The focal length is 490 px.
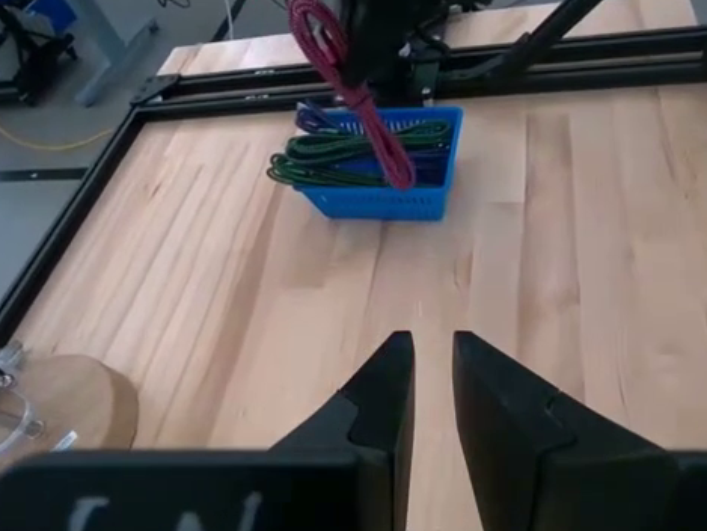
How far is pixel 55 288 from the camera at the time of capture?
0.570 metres

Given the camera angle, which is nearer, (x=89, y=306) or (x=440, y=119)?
(x=440, y=119)

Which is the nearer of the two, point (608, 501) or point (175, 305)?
point (608, 501)

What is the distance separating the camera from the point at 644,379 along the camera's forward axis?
34.6cm

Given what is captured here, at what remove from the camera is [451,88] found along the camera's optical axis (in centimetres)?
57.2

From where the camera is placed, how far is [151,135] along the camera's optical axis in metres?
0.702

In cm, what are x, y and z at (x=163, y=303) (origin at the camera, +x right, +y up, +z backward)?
(-19.4, -4.0, -51.6)

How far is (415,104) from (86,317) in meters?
0.430

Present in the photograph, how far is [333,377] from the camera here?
41.6cm

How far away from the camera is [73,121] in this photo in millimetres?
2571

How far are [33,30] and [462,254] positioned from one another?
10.616 ft

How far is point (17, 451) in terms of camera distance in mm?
414

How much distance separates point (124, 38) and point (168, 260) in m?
2.838

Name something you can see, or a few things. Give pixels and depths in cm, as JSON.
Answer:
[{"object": "blue basket", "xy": [386, 195], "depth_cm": 45.3}]

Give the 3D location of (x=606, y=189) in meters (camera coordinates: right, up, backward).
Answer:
(0.243, 0.073, -0.450)

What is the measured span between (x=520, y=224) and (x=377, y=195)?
0.456 ft

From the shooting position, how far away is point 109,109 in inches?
100.49
